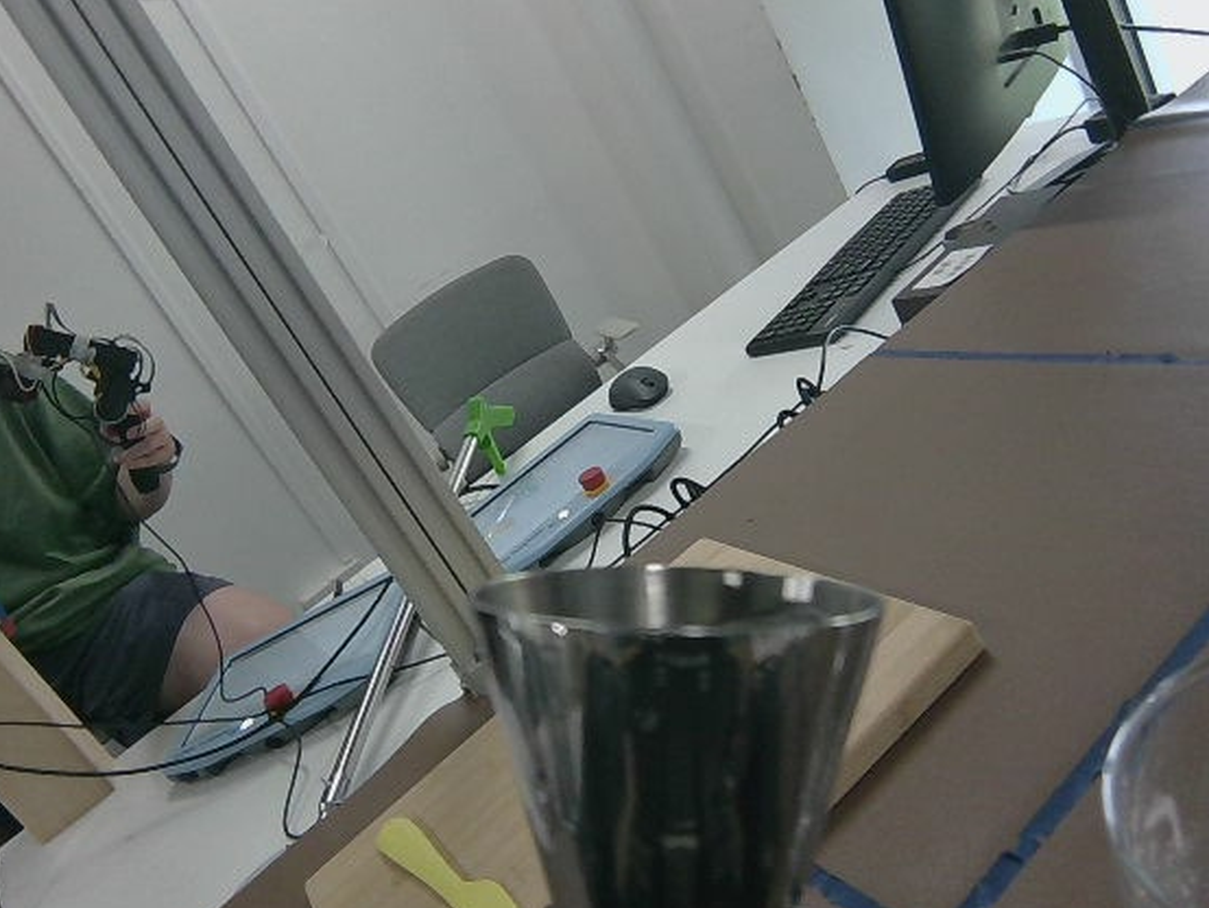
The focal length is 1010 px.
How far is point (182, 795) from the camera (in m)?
1.06
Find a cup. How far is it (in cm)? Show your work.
Location: (677, 701)
Edges: (511, 750), (841, 750)
Span in the image = 841 - 511 = 330 px
Actual span ≈ 5.9 cm
Depth = focal length * actual span / span in the image = 1010 * 5.9 / 330 = 18.1 cm
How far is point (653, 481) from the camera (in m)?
1.11
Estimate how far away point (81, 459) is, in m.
1.53
